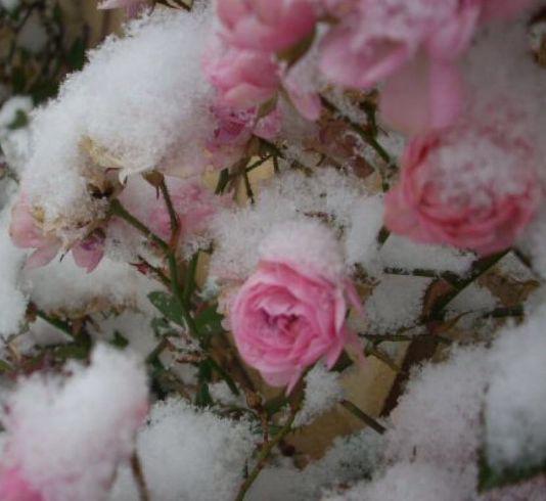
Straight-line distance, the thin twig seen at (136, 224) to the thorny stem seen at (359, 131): 8.1 centimetres.
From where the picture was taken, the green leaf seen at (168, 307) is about 43.9 centimetres away.
